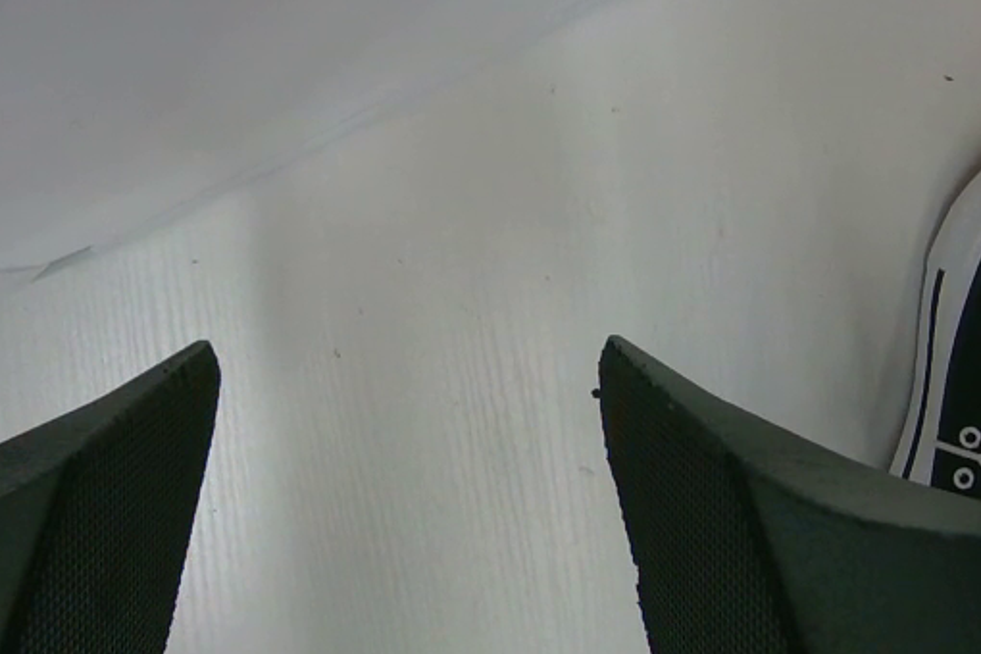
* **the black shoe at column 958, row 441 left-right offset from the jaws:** Right 24.2 cm
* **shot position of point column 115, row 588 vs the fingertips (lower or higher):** Lower
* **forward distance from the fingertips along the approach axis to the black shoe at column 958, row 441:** 6.6 cm
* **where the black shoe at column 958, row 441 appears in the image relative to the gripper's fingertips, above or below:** Below
